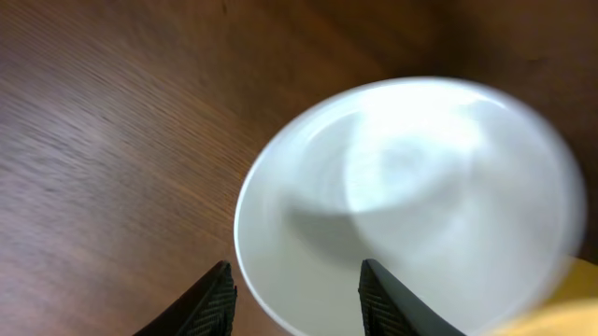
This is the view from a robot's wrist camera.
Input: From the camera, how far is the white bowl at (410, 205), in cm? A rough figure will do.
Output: 15 cm.
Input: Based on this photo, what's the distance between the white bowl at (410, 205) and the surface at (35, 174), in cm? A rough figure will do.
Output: 20 cm.
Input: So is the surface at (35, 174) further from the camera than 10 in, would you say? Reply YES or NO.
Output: NO.
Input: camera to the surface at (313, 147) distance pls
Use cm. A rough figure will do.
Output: 14 cm.
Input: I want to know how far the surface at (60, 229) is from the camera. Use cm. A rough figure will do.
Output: 17 cm.
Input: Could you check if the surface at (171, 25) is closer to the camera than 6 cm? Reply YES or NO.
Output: NO.
